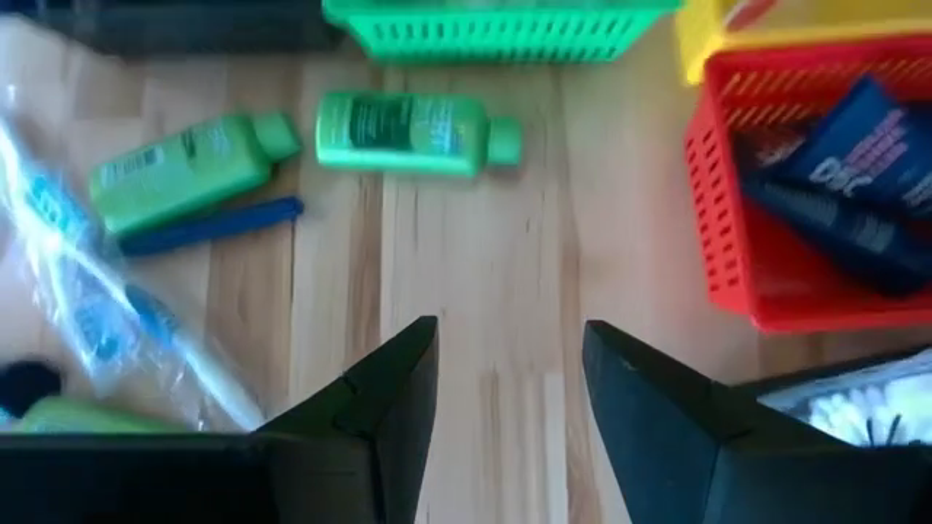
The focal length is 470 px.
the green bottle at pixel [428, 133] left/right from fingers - Left 29 millimetres
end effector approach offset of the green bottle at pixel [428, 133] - 131 millimetres
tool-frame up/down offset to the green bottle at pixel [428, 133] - Up 38 millimetres
